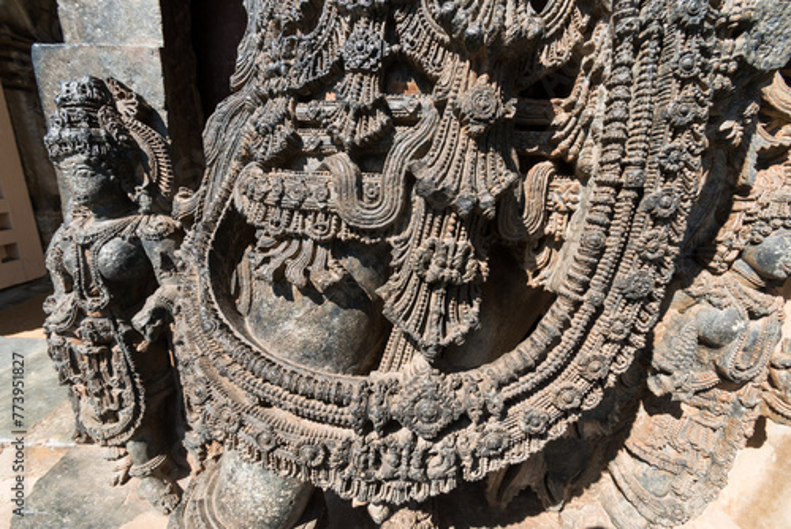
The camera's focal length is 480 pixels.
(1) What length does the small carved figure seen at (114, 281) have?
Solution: about 0.620 metres
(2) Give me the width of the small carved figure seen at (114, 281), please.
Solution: about 0.175 metres
